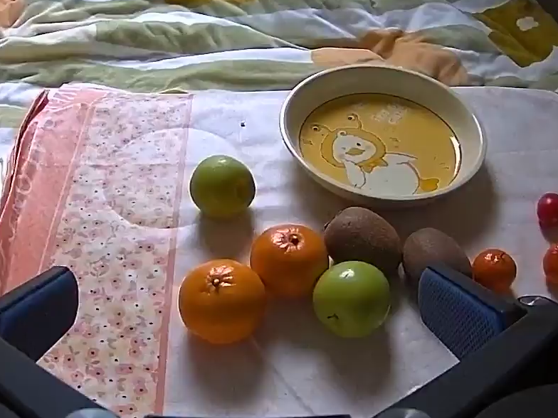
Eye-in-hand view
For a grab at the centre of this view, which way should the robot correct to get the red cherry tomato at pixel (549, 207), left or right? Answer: right
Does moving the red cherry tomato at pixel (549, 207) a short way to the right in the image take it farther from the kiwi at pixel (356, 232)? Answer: yes
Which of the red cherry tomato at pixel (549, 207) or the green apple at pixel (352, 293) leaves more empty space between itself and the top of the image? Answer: the green apple
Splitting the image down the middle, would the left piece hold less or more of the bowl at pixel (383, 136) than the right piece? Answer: less
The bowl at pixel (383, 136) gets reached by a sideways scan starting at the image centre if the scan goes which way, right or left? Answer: right
